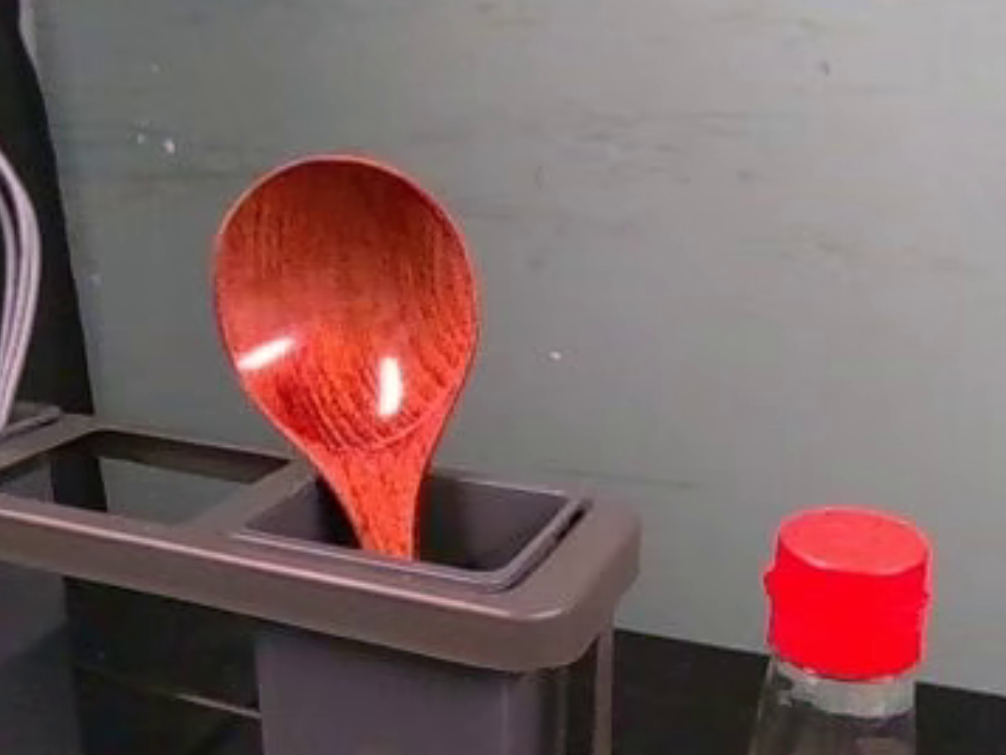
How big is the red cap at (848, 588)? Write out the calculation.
Actual size ≈ 3.3 cm
Endpoints: (848, 508), (848, 677)
Size in the image = 677 - 508 = 169 px
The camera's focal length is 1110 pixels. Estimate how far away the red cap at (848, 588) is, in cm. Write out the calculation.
Distance from the camera = focal length · actual size / size in the image = 1110 · 3.3 / 169 = 21.7 cm
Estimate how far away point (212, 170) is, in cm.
86.7
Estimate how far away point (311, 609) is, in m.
0.216
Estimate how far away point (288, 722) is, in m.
0.239
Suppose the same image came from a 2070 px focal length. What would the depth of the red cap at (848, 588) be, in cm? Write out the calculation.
Distance from the camera = focal length · actual size / size in the image = 2070 · 3.3 / 169 = 40.4 cm
